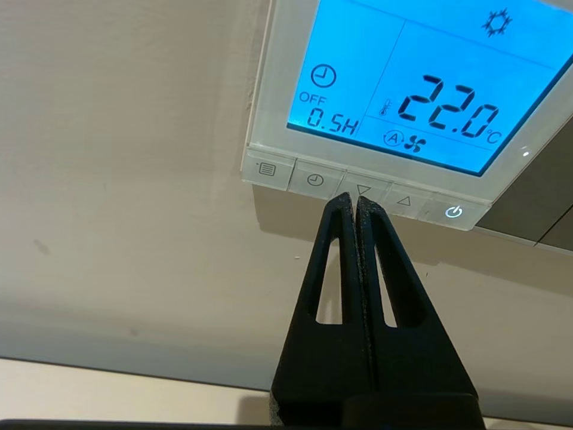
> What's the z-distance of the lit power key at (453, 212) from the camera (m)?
Roughly 0.135 meters
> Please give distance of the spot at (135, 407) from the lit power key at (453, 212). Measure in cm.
Roughly 22.5 centimeters
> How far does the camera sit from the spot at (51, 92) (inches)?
Roughly 5.5 inches
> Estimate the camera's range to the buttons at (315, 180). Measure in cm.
Roughly 13.1 centimeters
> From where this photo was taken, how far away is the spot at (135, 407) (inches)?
Roughly 9.7 inches
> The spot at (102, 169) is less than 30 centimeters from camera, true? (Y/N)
Y
